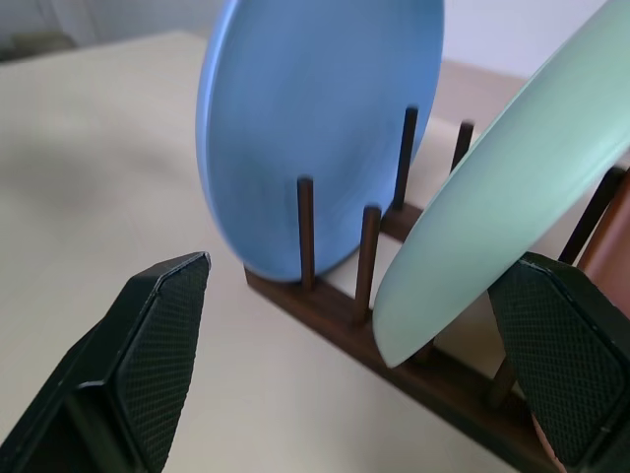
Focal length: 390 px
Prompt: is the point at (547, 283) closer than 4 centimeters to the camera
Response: nope

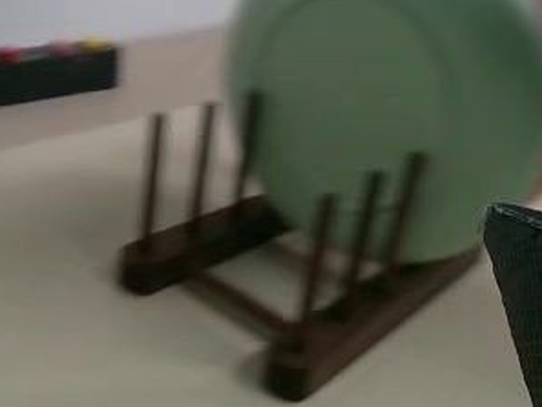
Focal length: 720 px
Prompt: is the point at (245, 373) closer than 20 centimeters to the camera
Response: nope

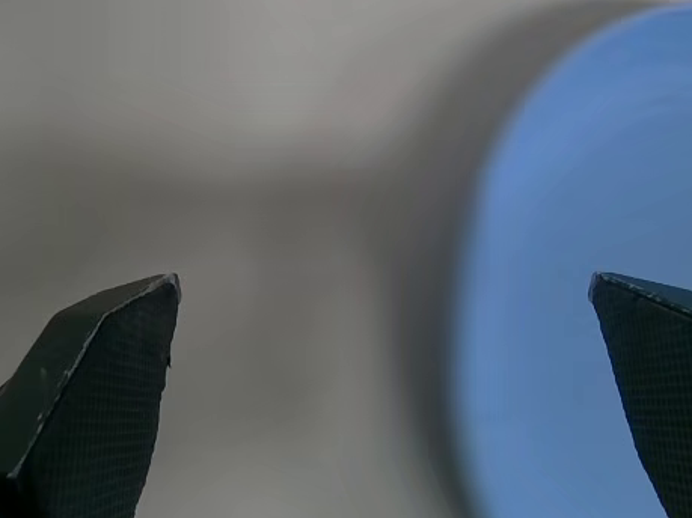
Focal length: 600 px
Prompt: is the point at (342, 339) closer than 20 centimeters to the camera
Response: yep

